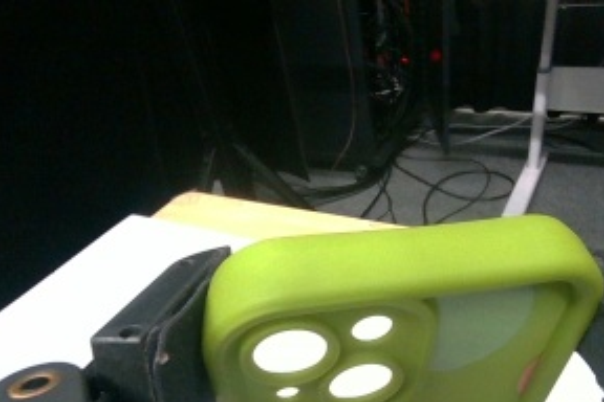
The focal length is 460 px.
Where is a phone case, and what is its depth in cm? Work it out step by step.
Position in the image: (393, 336)
Opposite edges: (213, 385), (570, 352)
Size in pixels = √((570 − 213)² + (385 − 352)²) = 359 px
Real size ≈ 6.8 cm
Distance = focal length × real size ÷ size in pixels = 460 × 6.8 ÷ 359 = 8.7 cm
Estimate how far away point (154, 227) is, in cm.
57.6
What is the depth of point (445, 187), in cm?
171.2
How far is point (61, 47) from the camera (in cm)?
109.0
